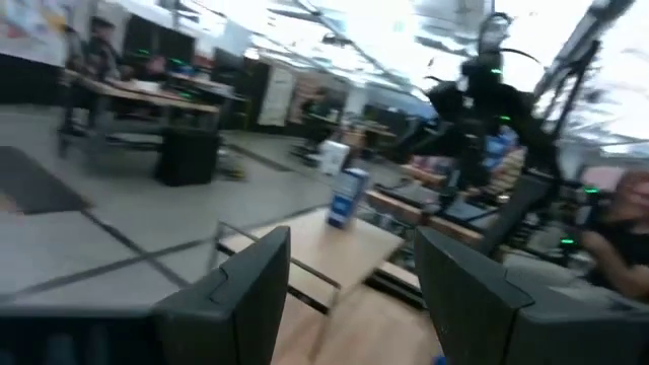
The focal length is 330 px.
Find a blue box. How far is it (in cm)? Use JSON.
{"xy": [352, 178], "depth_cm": 68.4}
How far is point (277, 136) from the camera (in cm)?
562.9
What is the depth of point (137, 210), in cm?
270.0
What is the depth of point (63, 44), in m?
3.701
